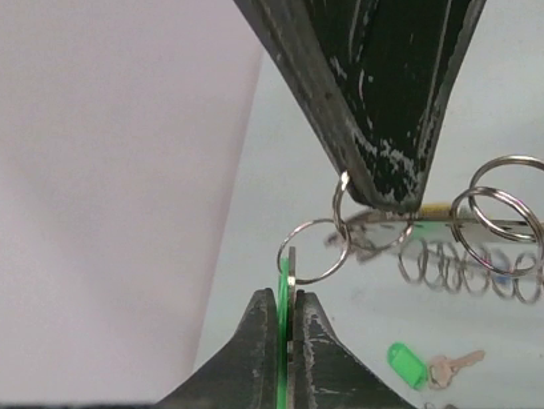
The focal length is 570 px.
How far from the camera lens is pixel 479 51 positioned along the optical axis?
1.693ft

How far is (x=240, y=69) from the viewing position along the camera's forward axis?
825 millimetres

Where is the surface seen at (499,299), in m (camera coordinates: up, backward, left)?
(-0.071, -0.422, -0.172)

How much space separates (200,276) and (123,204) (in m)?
0.140

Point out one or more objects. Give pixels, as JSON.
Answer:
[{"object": "keyring", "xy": [532, 196]}]

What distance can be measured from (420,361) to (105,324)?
1.296ft

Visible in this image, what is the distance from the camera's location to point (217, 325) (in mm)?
725

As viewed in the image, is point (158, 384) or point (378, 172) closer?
point (378, 172)

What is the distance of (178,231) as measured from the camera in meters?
0.753

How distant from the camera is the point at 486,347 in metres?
0.419

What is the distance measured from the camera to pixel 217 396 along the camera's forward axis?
0.266ft

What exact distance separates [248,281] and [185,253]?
105 mm

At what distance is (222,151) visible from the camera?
800mm

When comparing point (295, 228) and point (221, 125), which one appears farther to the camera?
point (221, 125)

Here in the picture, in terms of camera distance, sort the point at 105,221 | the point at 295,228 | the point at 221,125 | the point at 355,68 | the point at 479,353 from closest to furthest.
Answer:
1. the point at 355,68
2. the point at 479,353
3. the point at 295,228
4. the point at 105,221
5. the point at 221,125

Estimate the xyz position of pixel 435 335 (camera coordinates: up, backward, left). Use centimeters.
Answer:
(-10.7, -45.8, -13.4)

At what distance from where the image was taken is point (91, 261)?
0.683 metres

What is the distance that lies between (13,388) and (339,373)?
2.077ft
